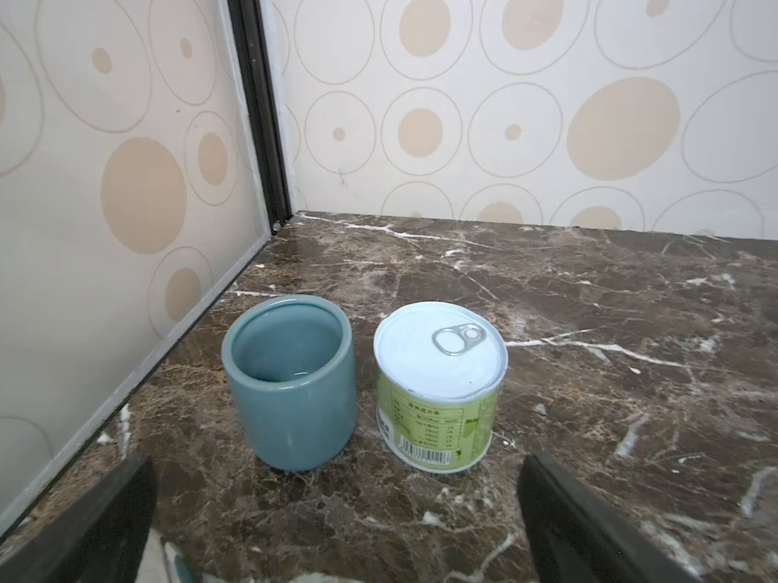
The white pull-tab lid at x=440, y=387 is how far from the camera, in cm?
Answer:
The white pull-tab lid at x=440, y=387 sits about 19.1 cm away.
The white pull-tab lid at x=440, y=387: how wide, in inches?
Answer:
I'd say 2.9 in.
